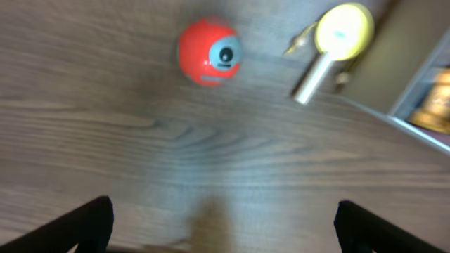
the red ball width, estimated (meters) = 0.053
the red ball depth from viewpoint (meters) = 0.179
